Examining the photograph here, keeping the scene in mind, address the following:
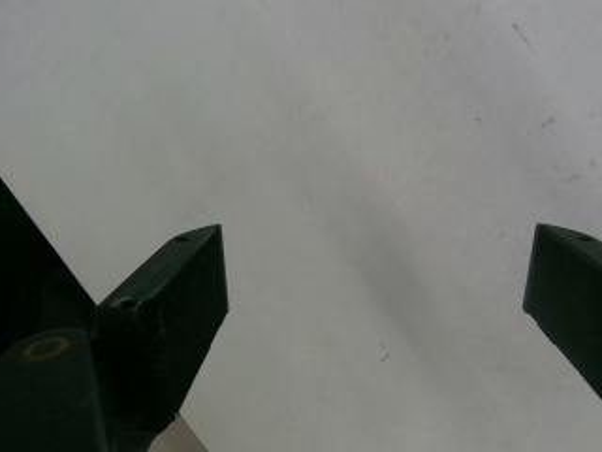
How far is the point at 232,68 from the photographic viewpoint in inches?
7.64

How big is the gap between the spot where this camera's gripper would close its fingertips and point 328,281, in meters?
0.082

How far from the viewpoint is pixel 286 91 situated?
19.0cm

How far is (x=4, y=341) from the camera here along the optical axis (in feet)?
1.139

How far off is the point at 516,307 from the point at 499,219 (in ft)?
0.133

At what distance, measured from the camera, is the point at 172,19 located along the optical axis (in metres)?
0.198

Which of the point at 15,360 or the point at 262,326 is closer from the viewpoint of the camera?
the point at 15,360

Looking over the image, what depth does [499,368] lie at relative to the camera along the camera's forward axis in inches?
6.99

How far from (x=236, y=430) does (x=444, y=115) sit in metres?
0.178

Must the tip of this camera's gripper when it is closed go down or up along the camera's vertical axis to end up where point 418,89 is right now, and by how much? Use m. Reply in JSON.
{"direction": "up", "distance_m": 0.068}

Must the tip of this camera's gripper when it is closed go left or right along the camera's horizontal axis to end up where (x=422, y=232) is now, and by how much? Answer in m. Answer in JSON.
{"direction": "right", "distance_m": 0.036}

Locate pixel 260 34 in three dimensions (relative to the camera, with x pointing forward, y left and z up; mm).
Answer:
(191, 18, 88)

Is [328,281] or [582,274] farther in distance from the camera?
[328,281]

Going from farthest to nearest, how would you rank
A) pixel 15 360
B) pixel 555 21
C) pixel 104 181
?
pixel 104 181
pixel 555 21
pixel 15 360

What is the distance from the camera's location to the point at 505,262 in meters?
0.176

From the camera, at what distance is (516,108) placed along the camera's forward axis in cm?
17.2

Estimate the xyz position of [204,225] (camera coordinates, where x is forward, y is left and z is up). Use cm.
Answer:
(20.0, 4.6, 0.0)

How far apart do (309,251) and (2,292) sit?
292 millimetres

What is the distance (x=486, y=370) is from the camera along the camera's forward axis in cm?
17.9

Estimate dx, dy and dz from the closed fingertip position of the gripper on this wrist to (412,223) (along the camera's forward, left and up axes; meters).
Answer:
(0.071, -0.032, 0.008)

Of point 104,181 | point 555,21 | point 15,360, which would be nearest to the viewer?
point 15,360

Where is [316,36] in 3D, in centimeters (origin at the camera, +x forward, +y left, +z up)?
(18.6, -0.8, 8.6)

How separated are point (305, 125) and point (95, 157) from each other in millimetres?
105

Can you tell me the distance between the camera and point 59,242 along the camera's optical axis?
0.702ft

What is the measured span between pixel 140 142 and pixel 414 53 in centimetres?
13.6

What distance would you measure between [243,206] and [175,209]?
0.034 metres

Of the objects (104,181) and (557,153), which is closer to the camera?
(557,153)
